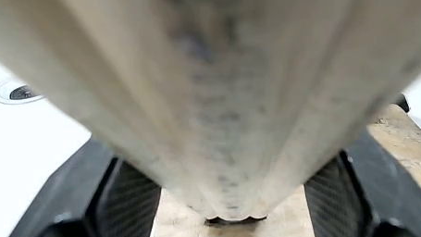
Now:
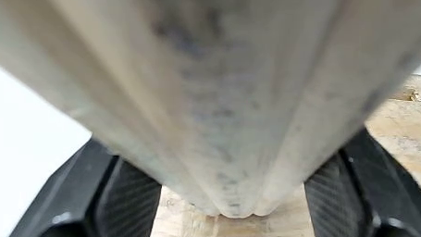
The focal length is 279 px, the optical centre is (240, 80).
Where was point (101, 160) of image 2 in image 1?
on the gripper
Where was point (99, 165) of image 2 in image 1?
on the gripper
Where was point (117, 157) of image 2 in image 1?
on the gripper
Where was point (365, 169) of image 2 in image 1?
on the gripper
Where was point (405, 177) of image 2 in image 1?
on the gripper
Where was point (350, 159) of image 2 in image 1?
on the gripper
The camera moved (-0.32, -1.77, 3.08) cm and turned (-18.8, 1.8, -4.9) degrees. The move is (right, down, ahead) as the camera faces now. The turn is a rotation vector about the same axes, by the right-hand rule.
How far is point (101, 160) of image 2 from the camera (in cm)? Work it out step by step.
Same point in image 1: it moves with the camera, so can't triangulate
Depth ≈ 6.3 cm
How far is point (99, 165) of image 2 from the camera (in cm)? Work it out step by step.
Same point in image 1: it moves with the camera, so can't triangulate
Depth ≈ 6.2 cm
